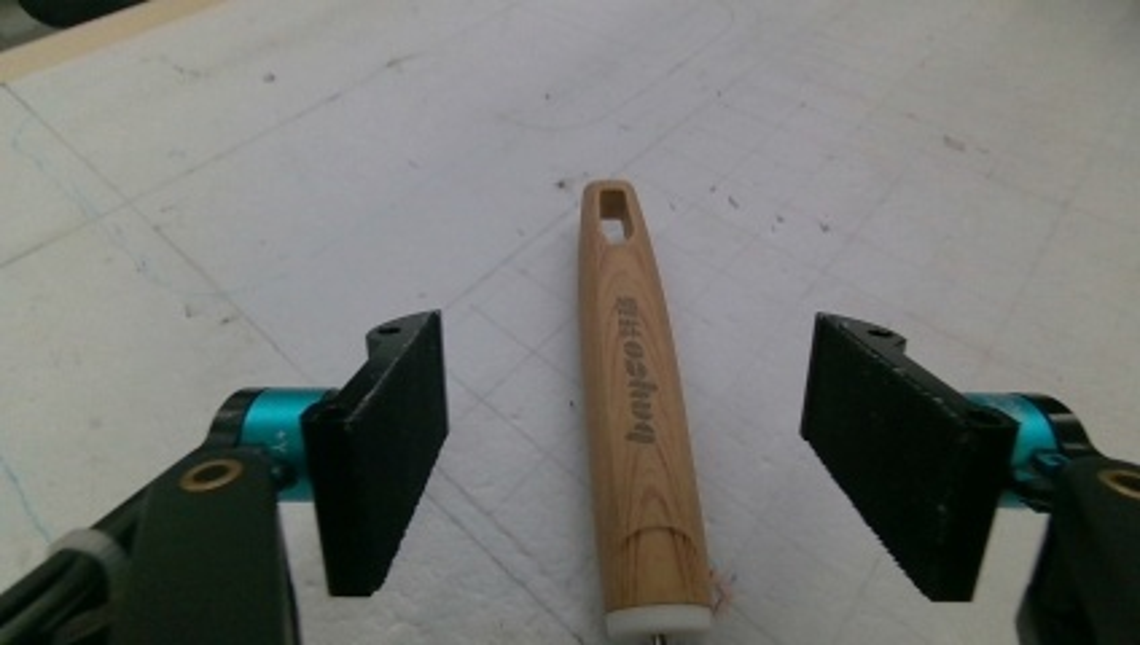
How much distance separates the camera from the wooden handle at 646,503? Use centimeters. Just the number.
11.8

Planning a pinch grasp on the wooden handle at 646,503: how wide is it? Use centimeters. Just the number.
2.3

